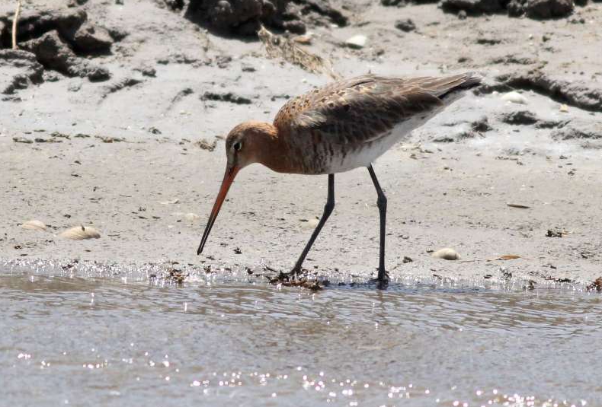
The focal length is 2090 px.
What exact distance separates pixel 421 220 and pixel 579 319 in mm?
3517

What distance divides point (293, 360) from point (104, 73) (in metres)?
8.96

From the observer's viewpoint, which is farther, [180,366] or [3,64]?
[3,64]

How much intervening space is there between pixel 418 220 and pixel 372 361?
515cm

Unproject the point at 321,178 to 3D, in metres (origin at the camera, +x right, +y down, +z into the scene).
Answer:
(0.15, -0.19, 16.02)

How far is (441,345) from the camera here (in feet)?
32.8

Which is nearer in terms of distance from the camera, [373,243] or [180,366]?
[180,366]

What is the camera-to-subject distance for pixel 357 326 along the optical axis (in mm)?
10586

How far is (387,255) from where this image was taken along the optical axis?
13.4 meters

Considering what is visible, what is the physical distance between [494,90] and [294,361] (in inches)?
369

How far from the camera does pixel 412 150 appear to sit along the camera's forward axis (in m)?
17.0

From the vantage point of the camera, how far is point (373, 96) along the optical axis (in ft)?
43.1

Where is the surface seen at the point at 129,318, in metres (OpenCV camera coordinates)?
(-0.86, 0.57, 10.44)

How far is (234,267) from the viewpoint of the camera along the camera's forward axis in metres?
12.7

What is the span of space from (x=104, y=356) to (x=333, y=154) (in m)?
3.78

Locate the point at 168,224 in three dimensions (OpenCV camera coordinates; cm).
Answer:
(-88, 14, 1392)

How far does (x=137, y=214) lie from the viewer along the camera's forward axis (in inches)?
556

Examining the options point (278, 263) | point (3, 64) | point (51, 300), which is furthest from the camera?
point (3, 64)

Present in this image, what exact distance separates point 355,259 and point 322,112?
1.10 metres

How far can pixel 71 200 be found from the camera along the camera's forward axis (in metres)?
14.4

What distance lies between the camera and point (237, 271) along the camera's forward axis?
1260 cm

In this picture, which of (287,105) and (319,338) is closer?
(319,338)

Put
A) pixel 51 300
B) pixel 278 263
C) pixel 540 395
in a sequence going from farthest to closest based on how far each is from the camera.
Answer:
1. pixel 278 263
2. pixel 51 300
3. pixel 540 395
